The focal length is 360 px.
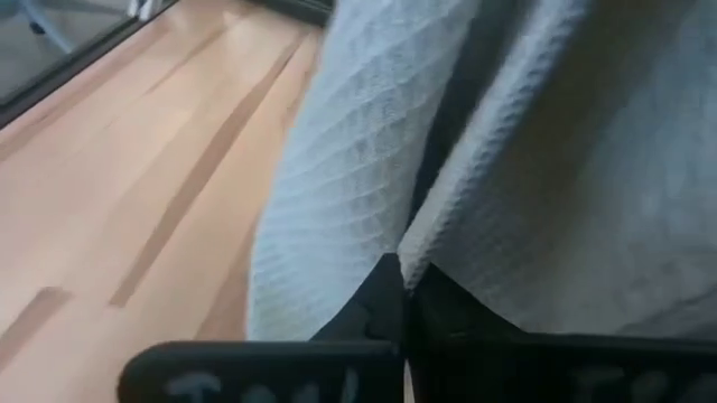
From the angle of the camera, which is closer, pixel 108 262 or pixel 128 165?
pixel 108 262

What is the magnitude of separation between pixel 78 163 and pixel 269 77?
0.181 m

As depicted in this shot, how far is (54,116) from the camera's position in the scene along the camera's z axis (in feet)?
0.881

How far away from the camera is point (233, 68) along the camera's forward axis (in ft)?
1.165

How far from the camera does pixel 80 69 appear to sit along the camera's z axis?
0.992 feet

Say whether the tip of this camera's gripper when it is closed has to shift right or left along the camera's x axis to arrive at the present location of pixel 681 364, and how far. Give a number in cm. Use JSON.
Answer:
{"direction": "right", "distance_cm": 2.1}

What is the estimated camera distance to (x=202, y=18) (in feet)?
1.293

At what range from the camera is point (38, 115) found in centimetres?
26.6

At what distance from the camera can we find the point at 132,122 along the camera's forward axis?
0.933ft

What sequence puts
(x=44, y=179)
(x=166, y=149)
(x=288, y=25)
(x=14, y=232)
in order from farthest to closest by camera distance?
(x=288, y=25) > (x=166, y=149) > (x=44, y=179) > (x=14, y=232)

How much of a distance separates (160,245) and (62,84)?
0.574 feet

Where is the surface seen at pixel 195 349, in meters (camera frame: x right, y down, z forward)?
(-0.016, 0.014, 0.035)

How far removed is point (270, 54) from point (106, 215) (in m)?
0.235

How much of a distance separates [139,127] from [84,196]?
0.237ft

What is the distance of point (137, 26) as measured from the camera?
357 mm

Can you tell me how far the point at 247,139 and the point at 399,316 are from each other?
0.267 meters

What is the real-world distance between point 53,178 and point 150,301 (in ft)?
0.375

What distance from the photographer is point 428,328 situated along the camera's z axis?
0.069 m

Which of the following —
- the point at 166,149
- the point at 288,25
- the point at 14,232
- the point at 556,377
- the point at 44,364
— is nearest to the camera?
the point at 556,377

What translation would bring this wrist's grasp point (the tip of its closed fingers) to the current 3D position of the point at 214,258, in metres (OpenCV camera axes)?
(-0.104, 0.017, 0.125)

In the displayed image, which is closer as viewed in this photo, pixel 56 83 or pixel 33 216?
pixel 33 216

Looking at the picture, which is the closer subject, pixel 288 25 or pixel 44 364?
pixel 44 364

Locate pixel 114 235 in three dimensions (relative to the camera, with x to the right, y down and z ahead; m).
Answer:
(-0.154, 0.020, 0.227)

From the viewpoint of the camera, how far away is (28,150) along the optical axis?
24.7 centimetres

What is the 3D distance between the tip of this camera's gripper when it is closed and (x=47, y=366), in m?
0.190

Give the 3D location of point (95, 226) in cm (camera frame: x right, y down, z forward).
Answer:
(-16.7, 1.5, 22.7)

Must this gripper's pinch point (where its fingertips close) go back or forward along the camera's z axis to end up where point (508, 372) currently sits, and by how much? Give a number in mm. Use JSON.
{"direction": "back", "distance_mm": 69}
